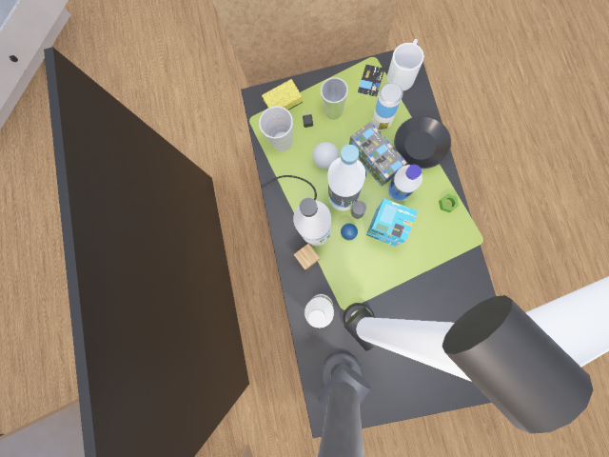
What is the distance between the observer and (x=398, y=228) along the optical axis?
0.69 metres

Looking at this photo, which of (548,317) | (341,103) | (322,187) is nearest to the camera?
(548,317)

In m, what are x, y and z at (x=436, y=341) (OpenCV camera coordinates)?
(0.113, 0.096, 0.276)

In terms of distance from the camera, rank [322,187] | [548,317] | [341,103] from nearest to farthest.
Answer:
[548,317], [341,103], [322,187]

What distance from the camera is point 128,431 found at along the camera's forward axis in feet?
2.04

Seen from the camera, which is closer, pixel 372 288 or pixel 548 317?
pixel 548 317

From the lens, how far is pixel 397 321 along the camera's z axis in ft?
1.36

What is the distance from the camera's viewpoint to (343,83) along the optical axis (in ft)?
2.56

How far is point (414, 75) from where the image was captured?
81.3cm

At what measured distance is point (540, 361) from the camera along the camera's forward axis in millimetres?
186

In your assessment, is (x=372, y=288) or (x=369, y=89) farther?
(x=369, y=89)

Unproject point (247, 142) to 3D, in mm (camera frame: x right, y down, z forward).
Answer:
(-272, -414, 1552)

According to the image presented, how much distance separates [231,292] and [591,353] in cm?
134.0

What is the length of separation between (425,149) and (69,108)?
2.682 feet

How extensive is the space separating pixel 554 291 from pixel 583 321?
1428mm

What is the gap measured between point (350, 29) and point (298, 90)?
386 millimetres

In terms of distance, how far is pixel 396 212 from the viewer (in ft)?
2.28

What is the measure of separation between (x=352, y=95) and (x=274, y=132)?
23.6 cm

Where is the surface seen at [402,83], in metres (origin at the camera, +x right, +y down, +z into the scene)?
(0.254, -0.374, 0.834)

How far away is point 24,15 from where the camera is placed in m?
1.41

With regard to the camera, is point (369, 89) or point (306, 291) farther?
point (369, 89)

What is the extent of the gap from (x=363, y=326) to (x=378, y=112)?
51.1cm

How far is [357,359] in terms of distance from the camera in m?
0.77
